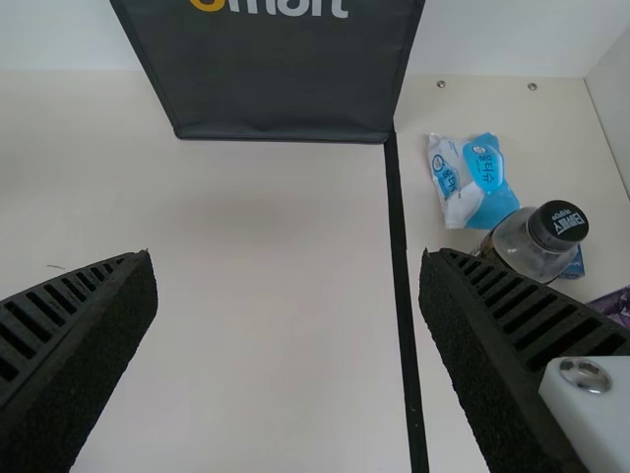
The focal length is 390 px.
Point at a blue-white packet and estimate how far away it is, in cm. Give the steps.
Pixel: (477, 197)
Opposite edges: (436, 188), (503, 170)
Size in the image = √((503 − 436)² + (188 − 170)²) = 69 px
Physical size ≈ 7.9 cm
Distance = focal length × physical size ÷ size in the image = 390 × 7.9 ÷ 69 = 44.7 cm
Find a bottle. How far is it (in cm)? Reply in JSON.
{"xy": [535, 241], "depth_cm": 31.8}
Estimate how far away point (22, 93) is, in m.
0.569
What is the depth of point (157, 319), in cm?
43.2
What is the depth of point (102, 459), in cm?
37.5
